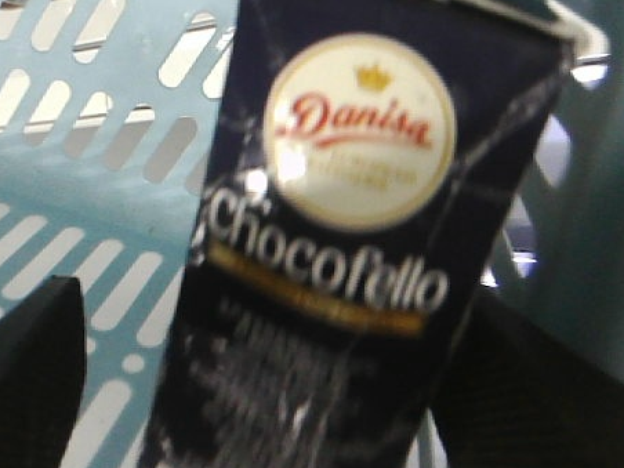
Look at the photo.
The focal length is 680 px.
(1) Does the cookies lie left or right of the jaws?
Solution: right
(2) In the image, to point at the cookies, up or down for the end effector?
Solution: up
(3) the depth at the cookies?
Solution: roughly 8.6 centimeters
